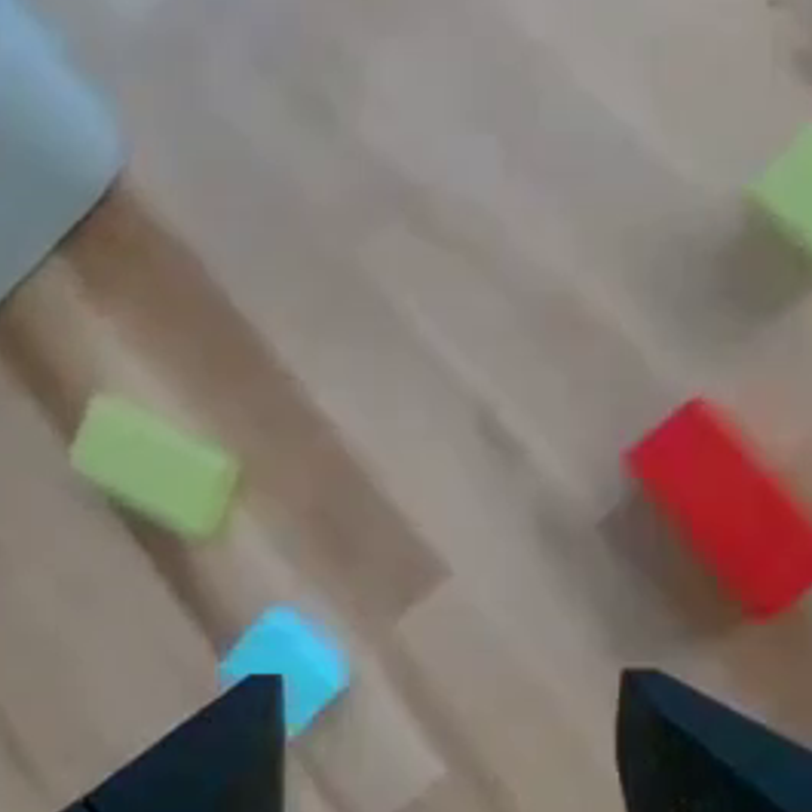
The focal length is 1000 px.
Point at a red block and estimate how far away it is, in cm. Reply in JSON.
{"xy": [733, 507], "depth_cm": 28.2}
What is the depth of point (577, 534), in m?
0.325
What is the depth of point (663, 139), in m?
0.315
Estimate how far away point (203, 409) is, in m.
0.370
